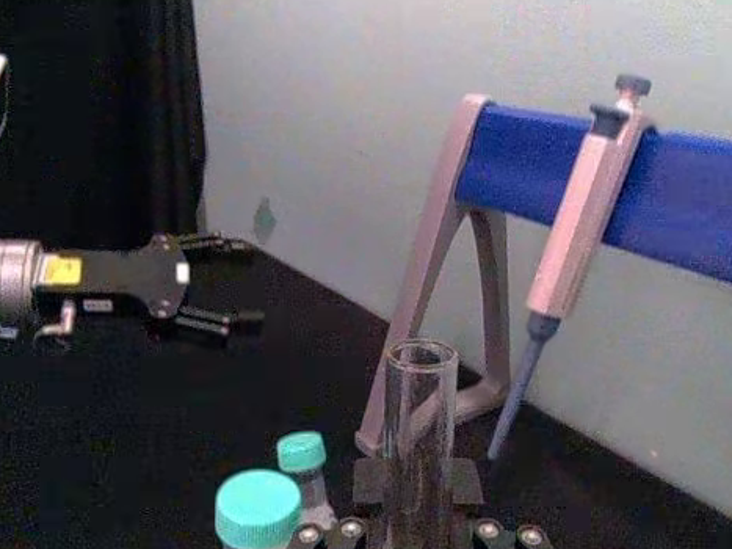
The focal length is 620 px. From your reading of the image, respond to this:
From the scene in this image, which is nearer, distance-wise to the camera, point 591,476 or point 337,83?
point 591,476

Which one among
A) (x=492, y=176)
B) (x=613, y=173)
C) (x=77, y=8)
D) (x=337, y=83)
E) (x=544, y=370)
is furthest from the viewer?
(x=77, y=8)

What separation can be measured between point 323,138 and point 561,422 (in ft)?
1.474

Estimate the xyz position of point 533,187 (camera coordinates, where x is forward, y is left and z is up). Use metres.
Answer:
(0.394, -0.108, 0.056)

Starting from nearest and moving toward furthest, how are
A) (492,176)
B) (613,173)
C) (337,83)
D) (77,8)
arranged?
1. (613,173)
2. (492,176)
3. (337,83)
4. (77,8)

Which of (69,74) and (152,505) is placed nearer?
(152,505)

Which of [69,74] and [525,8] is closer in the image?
[525,8]

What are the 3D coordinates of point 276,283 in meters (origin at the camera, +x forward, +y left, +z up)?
(0.835, 0.119, -0.012)

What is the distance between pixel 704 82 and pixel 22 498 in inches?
21.49

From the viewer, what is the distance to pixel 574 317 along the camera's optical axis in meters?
0.526

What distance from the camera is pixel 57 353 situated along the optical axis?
2.048 ft

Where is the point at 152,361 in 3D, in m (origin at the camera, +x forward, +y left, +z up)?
(0.618, 0.211, -0.086)

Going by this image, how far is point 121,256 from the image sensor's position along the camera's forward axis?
45.3 cm

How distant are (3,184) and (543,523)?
2.968ft

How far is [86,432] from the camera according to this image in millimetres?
503

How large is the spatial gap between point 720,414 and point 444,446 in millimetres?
392

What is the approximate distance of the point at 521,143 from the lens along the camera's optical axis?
0.404m

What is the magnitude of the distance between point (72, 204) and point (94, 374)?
20.50 inches

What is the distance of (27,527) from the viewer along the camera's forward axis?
15.76 inches

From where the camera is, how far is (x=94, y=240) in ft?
3.453

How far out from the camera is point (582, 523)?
16.80 inches

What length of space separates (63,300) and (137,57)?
709mm

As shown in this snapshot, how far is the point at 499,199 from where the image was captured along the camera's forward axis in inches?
16.34
